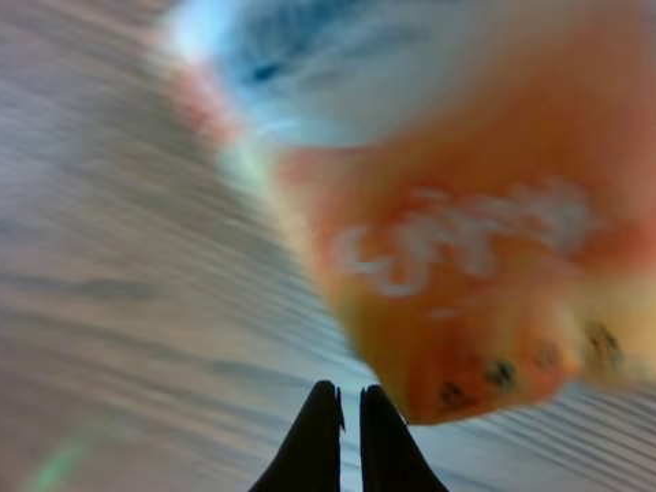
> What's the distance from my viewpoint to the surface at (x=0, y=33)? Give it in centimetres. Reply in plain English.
Looking through the camera, the surface at (x=0, y=33) is about 10.2 centimetres away.
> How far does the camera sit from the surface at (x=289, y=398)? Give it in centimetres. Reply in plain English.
Measured from the camera, the surface at (x=289, y=398) is 12.2 centimetres away.
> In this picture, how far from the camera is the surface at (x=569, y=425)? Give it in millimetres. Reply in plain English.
The camera is separated from the surface at (x=569, y=425) by 94 millimetres.
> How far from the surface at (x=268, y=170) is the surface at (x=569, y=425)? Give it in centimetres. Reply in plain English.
In the real scene, the surface at (x=569, y=425) and the surface at (x=268, y=170) are separated by 8.6 centimetres, point to point.
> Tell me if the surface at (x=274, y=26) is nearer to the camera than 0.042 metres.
No.
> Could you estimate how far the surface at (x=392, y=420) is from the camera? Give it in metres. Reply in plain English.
The camera sees the surface at (x=392, y=420) at a depth of 0.074 metres.
